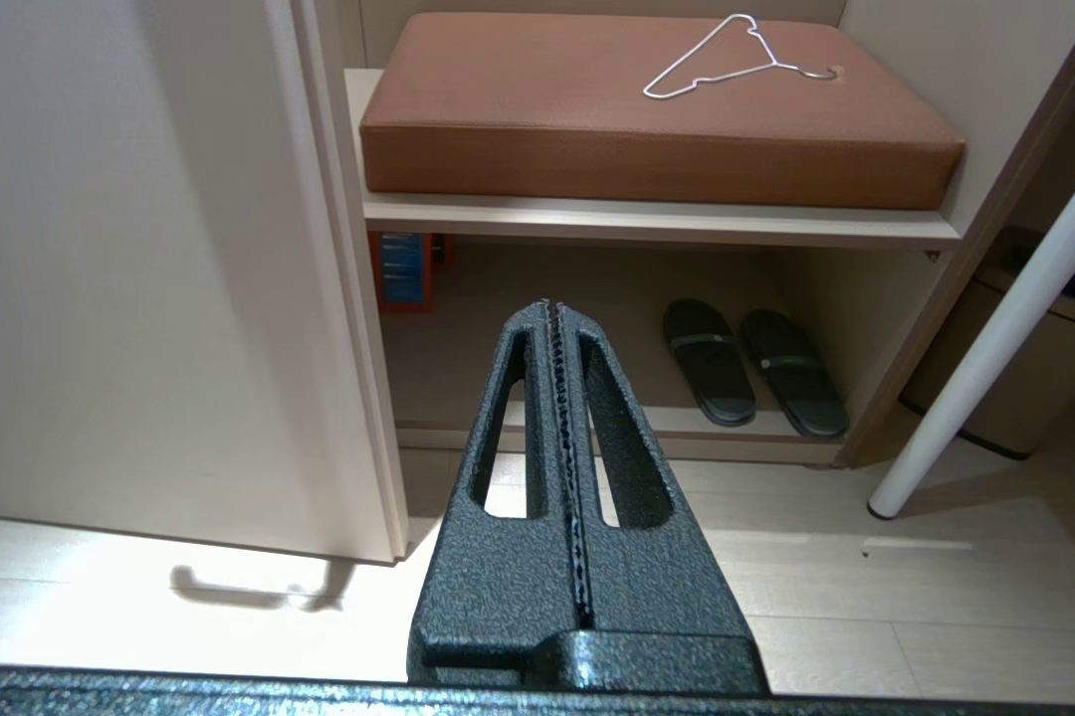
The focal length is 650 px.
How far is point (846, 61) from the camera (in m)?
0.887
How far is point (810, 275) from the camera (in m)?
1.097
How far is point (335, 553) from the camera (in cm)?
89.3
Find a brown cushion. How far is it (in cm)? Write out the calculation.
Location: (513, 112)
Edge pixels: (371, 99), (942, 118)
Size in the image = sqrt((942 - 371)**2 + (118 - 99)**2) = 571 px
True size ~ 67.5 cm
Distance from the camera = focal length * true size / size in the image = 650 * 67.5 / 571 = 76.8 cm
